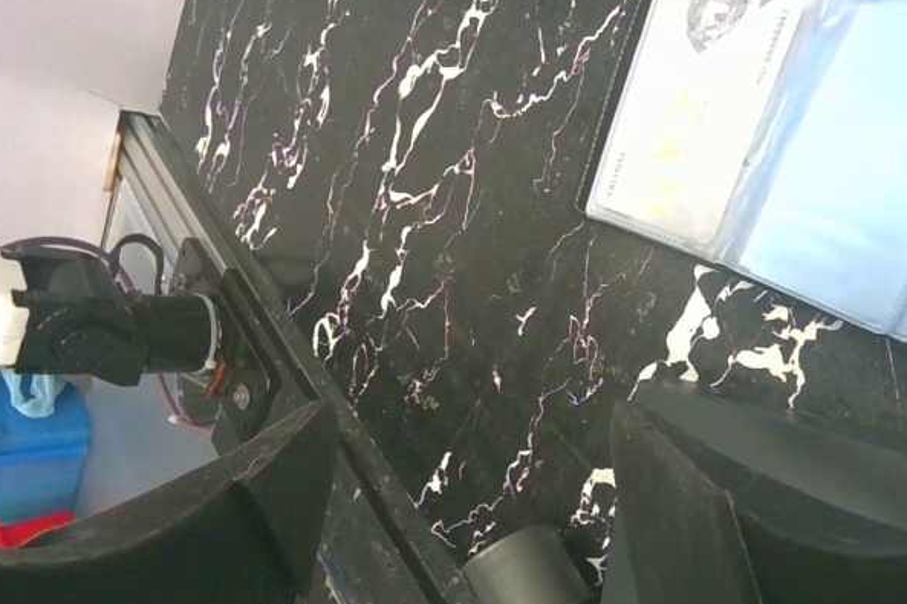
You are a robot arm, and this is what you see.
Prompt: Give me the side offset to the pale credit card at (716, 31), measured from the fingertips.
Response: Approximately 8.8 centimeters to the right.

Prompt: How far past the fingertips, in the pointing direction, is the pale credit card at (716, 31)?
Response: Something like 15.1 centimeters.

